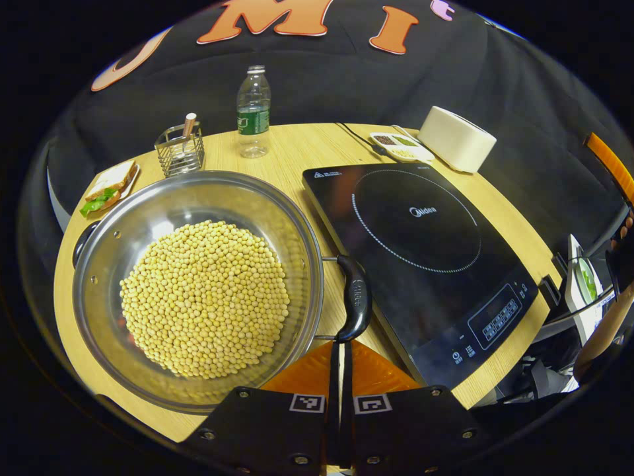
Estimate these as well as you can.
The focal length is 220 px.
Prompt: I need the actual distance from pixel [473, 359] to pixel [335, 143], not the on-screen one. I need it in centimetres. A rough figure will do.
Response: approx 53 centimeters

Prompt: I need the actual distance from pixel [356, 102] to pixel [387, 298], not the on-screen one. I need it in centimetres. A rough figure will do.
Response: approx 71 centimeters

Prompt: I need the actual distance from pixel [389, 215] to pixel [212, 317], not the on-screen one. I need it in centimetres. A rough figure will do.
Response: approx 23 centimeters

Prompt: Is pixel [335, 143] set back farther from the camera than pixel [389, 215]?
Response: yes

